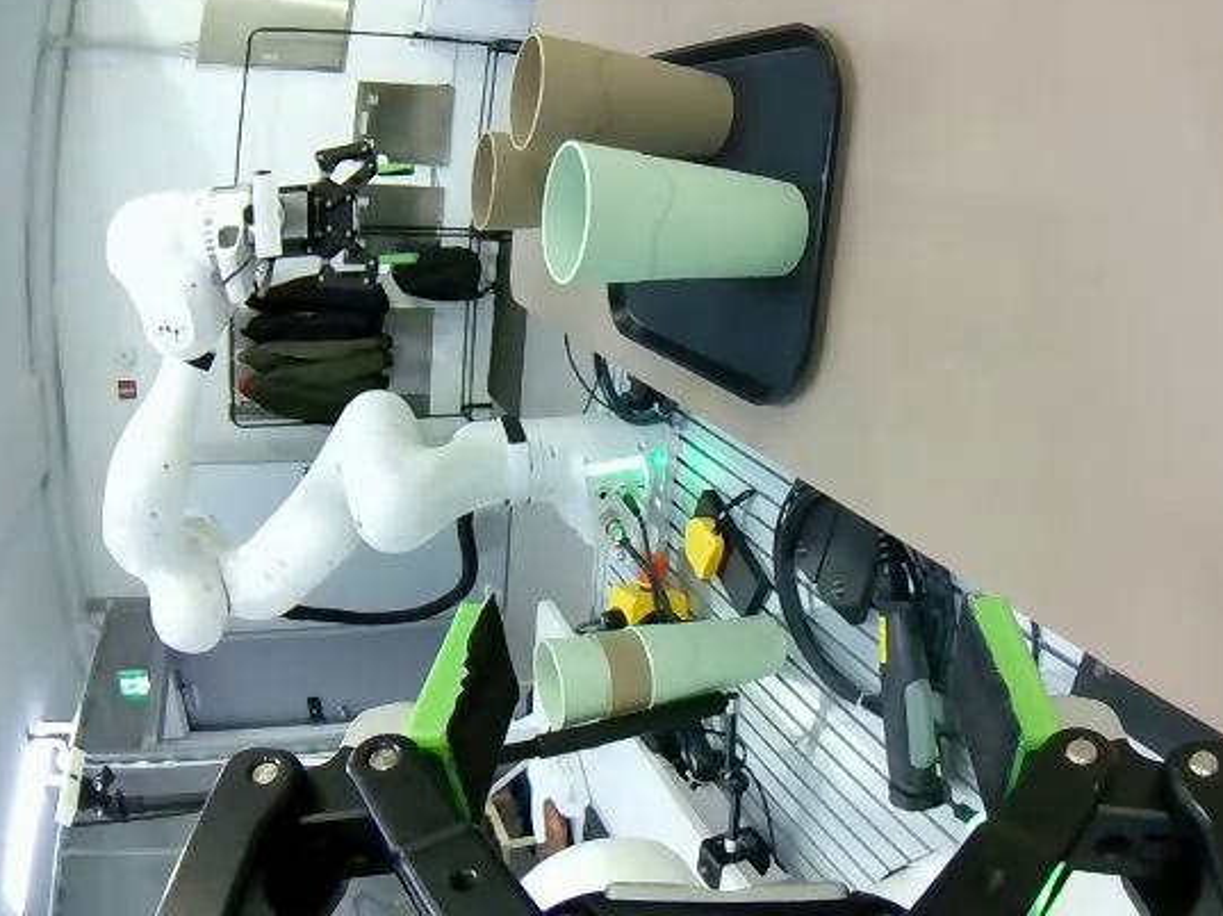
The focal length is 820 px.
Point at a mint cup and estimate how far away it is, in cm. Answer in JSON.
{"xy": [675, 217], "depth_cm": 47.8}
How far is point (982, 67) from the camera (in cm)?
39.7
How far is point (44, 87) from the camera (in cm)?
283.7
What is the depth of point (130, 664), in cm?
353.8
